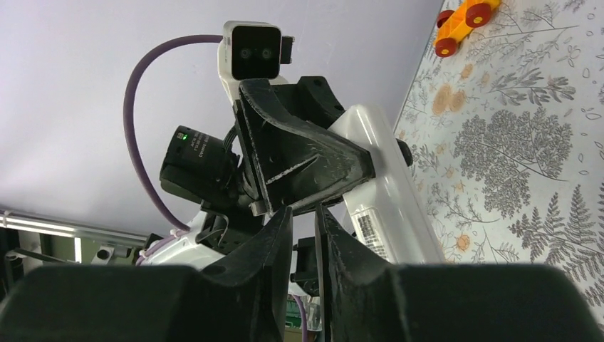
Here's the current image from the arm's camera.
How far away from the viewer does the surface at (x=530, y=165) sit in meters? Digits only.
0.275
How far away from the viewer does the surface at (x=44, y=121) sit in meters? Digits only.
0.656
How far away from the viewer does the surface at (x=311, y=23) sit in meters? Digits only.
0.595
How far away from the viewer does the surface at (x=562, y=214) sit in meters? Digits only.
0.238
